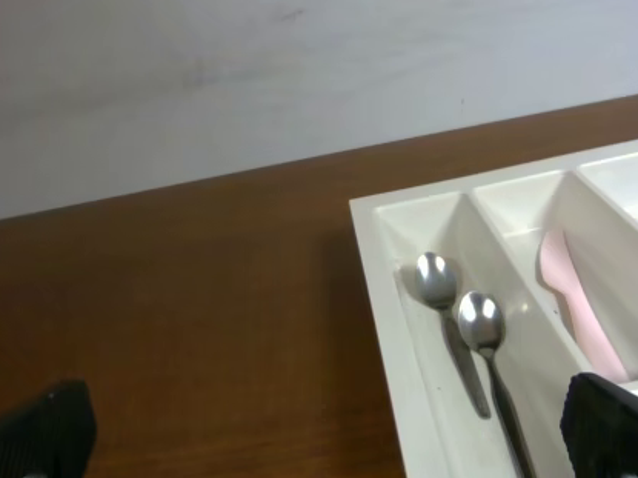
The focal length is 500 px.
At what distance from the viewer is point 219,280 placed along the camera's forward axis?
0.44 meters

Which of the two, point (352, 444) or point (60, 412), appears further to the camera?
point (352, 444)

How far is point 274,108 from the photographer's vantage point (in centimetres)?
58.7

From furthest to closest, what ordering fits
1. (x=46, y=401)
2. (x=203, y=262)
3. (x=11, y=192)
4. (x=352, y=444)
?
(x=11, y=192) > (x=203, y=262) > (x=352, y=444) > (x=46, y=401)

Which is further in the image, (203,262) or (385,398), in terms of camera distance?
(203,262)

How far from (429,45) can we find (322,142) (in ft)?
0.54

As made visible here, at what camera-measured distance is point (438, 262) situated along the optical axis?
1.177 feet

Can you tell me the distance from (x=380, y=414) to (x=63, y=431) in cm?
23.1

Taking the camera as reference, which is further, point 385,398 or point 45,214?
point 45,214

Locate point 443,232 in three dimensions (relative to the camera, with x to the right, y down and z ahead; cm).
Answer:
(10.0, -0.5, 39.8)

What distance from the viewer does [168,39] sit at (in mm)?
549

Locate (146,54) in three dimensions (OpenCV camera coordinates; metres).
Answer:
(-0.193, -0.207, 0.558)

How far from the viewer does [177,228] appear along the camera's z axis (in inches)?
21.19

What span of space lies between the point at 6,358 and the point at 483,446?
373 millimetres

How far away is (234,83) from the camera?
1.881 feet

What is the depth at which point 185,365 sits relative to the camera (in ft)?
1.19

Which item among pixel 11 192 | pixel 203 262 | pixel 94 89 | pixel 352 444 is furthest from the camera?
pixel 11 192

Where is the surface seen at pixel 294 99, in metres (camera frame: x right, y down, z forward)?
(-0.028, -0.164, 0.582)

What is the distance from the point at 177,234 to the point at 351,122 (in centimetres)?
24.0

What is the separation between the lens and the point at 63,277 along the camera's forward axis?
502 millimetres

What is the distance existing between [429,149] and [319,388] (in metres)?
0.34

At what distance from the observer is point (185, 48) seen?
0.56m

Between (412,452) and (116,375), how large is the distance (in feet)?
0.80
